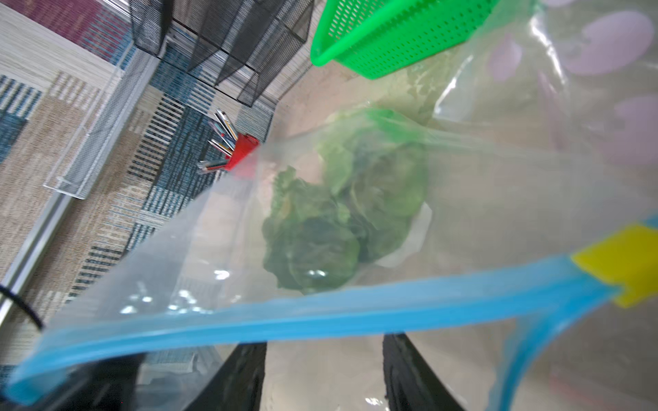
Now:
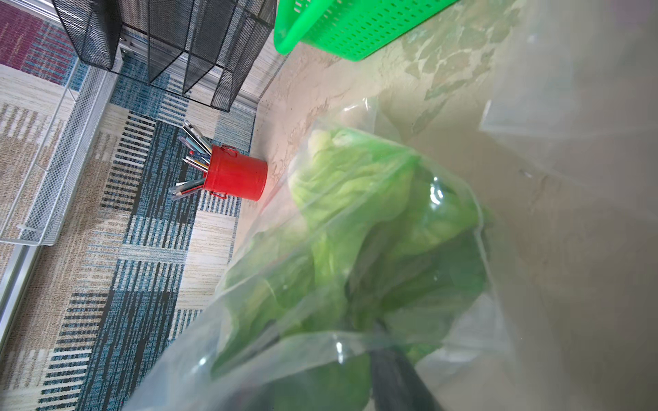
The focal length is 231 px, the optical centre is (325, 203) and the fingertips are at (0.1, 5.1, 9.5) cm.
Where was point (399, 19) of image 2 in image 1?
[412, 51]
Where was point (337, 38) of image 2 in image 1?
[361, 60]
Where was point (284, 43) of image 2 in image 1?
[320, 58]
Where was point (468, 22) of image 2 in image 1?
[452, 64]
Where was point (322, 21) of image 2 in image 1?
[355, 46]
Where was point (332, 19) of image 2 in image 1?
[363, 45]
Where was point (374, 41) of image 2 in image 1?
[390, 65]
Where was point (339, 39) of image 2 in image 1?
[362, 61]
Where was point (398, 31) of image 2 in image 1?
[408, 61]
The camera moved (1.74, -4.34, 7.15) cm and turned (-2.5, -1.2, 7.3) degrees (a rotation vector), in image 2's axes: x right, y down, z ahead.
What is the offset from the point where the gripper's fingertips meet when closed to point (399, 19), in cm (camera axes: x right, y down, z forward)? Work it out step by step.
Match in image 1: (412, 51)
Lens distortion: small
Corrected for the turn = (412, 51) rotated by (2.5, 1.2, -7.3) degrees = (399, 24)
Disparity in y = 24 - 19 = 5 px, too small to triangulate
Depth ≈ 20.5 cm
Right of the camera ≈ 6.6 cm
Down from the camera ≈ -15.3 cm
Offset = (right, down, depth) - fingertips = (6.6, -15.3, 20.5) - (0.1, 5.1, 9.5) = (6.5, -20.4, 11.0) cm
Between the fingers? no
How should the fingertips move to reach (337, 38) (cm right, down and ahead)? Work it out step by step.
Match in image 1: (361, 60)
Lens distortion: small
Corrected for the turn = (361, 60) rotated by (2.5, 1.2, -7.3) degrees = (347, 41)
Disparity in x = 347 - 337 = 10 px
Pixels from centre = 347 - 325 = 22 px
Depth = (focal length * move right - pixels from centre * move ahead) / disparity = (231 * 1.74 - 22 * 7.15) / 10 = (401.94 - 157.3) / 10 = 244.64 / 10 = 24.5 cm
Right of the camera ≈ 1.3 cm
Down from the camera ≈ -16.3 cm
Offset = (right, down, depth) - fingertips = (1.3, -16.3, 24.5) - (0.1, 5.1, 9.5) = (1.2, -21.4, 15.0) cm
Between the fingers? no
